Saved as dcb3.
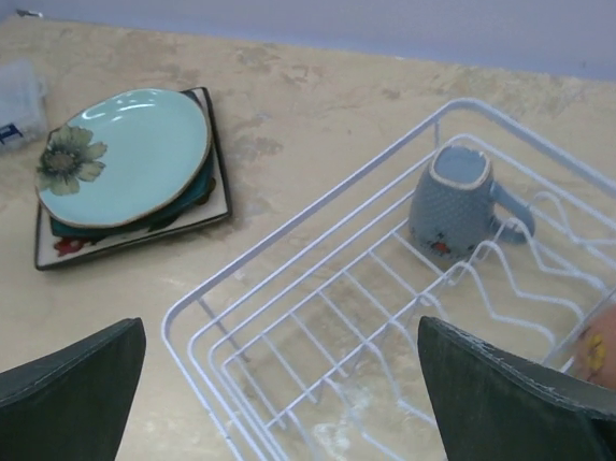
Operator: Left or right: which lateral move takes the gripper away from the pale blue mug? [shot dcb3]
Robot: Left
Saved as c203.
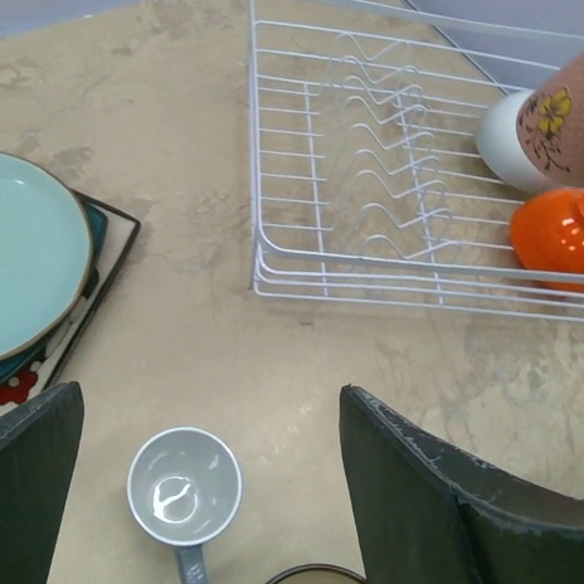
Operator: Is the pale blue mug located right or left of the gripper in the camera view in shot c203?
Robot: Left
